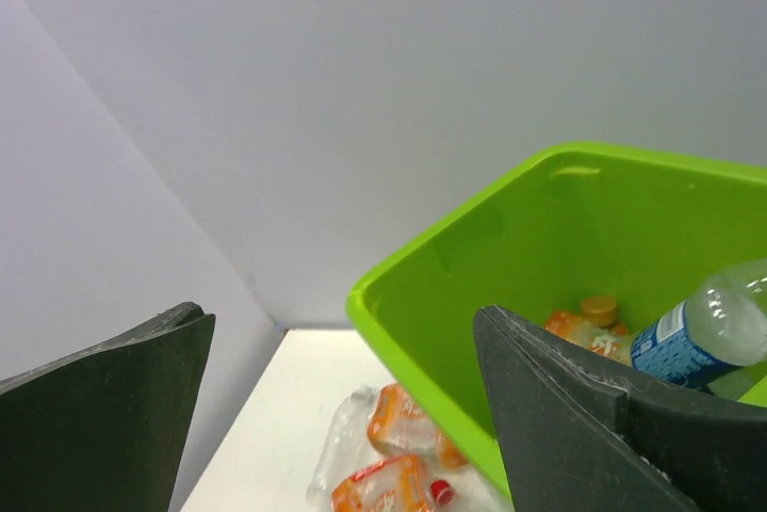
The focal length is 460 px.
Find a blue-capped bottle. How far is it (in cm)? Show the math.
Location: (734, 325)
Opposite edges: (708, 278), (741, 366)
Apparent size = √((741 - 708)² + (366 - 278)²) = 94 px
Actual size ≈ 5.8 cm
Distance from the camera = focal length × actual size / apparent size = 460 × 5.8 / 94 = 28.4 cm
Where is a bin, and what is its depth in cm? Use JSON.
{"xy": [618, 221], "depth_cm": 46.1}
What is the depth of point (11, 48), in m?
0.689
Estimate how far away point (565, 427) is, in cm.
8.9
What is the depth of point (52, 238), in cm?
71.6
